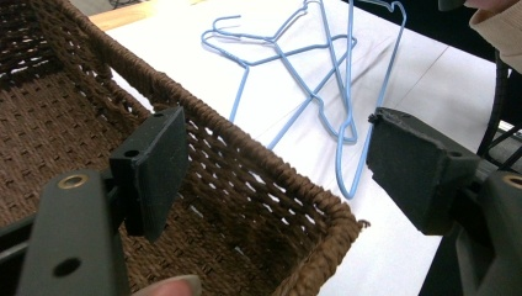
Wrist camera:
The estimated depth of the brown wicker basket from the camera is 18 cm.
